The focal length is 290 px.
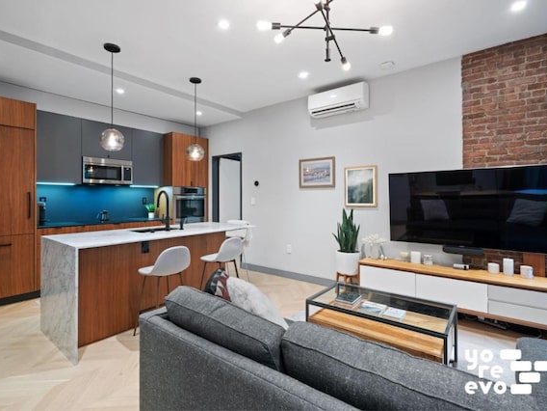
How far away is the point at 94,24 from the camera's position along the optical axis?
253 centimetres

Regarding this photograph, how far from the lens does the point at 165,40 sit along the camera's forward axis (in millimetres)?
2799

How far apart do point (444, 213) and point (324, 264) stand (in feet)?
5.59

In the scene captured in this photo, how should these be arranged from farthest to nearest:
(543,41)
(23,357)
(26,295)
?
(26,295) → (543,41) → (23,357)

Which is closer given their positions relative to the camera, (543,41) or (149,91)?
(543,41)

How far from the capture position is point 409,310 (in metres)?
2.19

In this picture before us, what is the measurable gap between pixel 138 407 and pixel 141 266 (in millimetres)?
1389

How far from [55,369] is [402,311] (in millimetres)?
2594

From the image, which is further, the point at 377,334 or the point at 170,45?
the point at 170,45

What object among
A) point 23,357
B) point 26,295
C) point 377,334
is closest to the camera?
point 377,334

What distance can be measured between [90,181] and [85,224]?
2.22 feet

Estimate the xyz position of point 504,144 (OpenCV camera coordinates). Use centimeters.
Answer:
(233, -62, 297)

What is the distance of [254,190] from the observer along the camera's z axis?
16.7 ft

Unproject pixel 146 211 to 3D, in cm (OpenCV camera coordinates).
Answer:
(-234, 11, 529)

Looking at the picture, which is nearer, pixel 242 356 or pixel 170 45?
pixel 242 356

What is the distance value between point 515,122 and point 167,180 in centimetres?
493

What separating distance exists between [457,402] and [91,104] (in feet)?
17.3

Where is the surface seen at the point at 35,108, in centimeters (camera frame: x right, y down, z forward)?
(-296, -120, 353)

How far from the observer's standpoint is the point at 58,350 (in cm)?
236

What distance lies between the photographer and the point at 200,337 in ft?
3.96

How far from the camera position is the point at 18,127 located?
339 centimetres

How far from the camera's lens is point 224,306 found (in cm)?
125

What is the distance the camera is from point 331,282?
4061 millimetres
